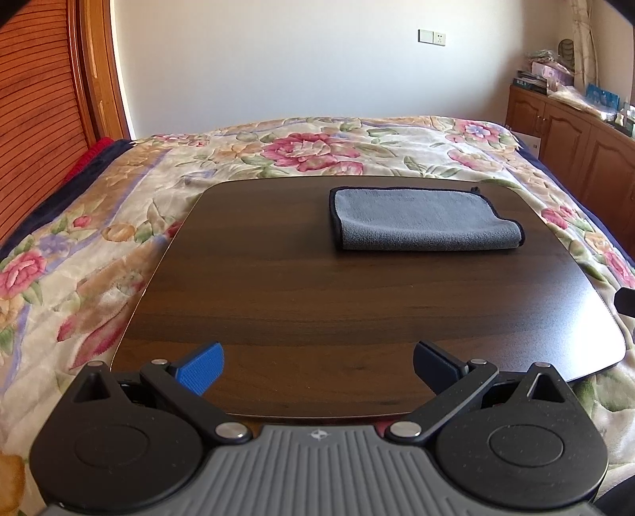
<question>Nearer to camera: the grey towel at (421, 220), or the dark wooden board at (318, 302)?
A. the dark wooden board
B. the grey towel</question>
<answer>A</answer>
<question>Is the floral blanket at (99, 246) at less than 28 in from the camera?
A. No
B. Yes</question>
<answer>B</answer>
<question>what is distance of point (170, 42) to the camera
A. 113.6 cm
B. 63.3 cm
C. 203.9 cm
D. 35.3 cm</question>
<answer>A</answer>
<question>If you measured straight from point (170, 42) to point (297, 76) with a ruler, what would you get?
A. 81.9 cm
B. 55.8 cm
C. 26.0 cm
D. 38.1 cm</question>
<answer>A</answer>
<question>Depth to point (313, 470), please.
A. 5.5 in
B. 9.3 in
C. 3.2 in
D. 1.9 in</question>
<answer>D</answer>
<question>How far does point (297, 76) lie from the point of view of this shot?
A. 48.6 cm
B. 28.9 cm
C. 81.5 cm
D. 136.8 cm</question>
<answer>D</answer>
